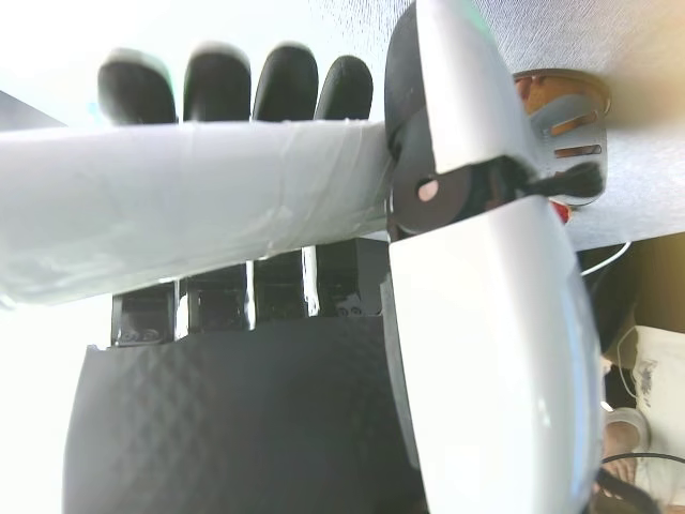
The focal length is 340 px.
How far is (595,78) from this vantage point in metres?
0.138
